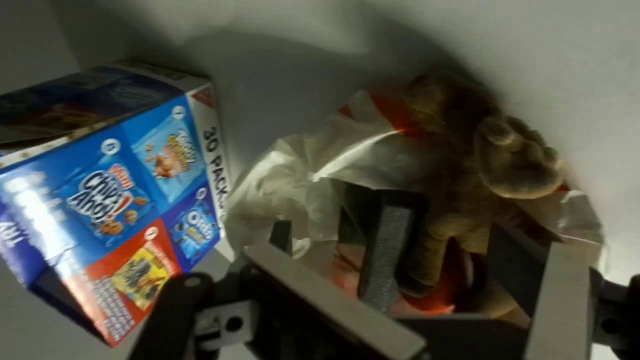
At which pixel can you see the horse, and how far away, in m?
[464,200], 0.271 m

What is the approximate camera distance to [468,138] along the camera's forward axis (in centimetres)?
26.6

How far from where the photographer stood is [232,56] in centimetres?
39.9

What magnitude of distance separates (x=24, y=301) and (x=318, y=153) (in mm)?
611

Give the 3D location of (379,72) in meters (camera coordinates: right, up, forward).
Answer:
(0.051, 0.096, 0.322)

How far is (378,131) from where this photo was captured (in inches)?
11.78

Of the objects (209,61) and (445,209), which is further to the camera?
(209,61)

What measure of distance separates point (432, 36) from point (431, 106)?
0.056m

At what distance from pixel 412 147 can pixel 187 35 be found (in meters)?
0.286

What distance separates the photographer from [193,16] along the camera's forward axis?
0.397 metres

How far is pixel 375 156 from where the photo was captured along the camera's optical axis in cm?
31.6

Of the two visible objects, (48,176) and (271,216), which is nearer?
(48,176)

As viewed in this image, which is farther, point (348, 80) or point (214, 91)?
point (214, 91)

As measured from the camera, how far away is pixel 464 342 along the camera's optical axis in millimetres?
86

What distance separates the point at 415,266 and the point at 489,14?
200 mm

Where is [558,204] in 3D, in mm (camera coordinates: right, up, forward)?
(170, -16, 263)

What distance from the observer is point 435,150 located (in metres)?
0.304

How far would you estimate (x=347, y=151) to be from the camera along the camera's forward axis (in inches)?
11.89
